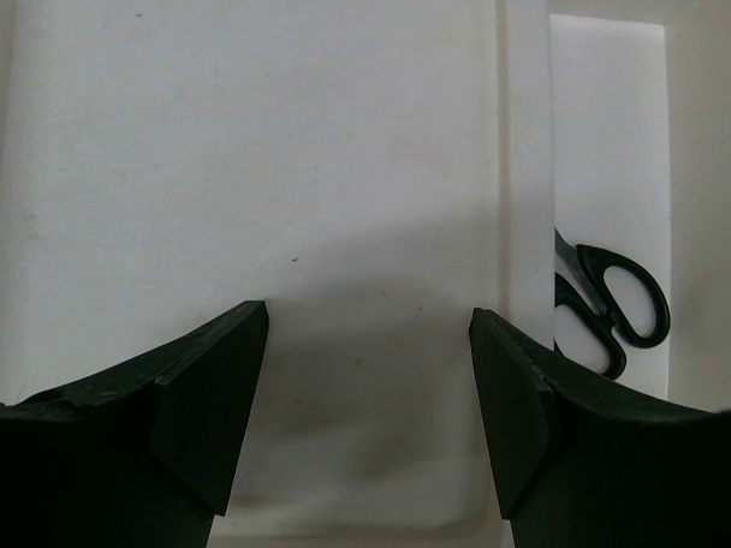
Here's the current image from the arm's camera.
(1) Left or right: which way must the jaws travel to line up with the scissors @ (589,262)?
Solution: right
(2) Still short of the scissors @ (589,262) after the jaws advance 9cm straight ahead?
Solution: No
